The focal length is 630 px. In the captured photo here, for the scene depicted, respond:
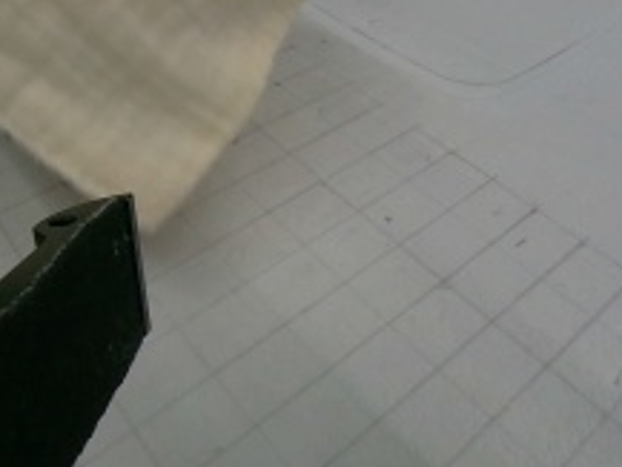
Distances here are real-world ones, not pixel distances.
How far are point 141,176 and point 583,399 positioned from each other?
138mm

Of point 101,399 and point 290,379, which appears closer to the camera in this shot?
point 101,399

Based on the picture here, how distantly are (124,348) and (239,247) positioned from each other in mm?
109

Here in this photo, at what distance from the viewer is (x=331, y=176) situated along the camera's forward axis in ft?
0.73

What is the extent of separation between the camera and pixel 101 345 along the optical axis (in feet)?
0.29

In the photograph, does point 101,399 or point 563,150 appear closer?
point 101,399

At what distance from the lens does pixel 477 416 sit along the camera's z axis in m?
0.16

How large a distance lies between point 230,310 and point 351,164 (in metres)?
0.07

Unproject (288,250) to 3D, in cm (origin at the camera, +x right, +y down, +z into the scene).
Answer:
(-0.7, 0.5, 20.1)

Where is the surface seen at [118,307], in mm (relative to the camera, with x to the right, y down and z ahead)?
(-28, 11, 93)

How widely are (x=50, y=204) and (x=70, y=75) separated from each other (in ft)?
0.19

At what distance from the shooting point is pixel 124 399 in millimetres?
169

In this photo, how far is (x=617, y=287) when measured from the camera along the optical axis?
0.614 ft

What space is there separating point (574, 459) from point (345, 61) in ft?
0.61

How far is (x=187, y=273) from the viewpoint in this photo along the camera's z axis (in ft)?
0.64

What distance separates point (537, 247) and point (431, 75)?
10.1 cm

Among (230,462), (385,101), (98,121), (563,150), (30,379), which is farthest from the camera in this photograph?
(385,101)

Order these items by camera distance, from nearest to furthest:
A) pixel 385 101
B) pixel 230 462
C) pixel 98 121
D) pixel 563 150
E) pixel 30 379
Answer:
pixel 30 379 < pixel 230 462 < pixel 98 121 < pixel 563 150 < pixel 385 101

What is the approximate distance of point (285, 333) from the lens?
0.18 metres

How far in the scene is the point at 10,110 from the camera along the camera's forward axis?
0.578 ft

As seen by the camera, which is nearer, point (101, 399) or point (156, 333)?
point (101, 399)

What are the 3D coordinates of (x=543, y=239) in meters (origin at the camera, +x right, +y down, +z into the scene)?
(0.077, 0.002, 0.201)

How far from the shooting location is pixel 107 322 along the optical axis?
8.9 centimetres
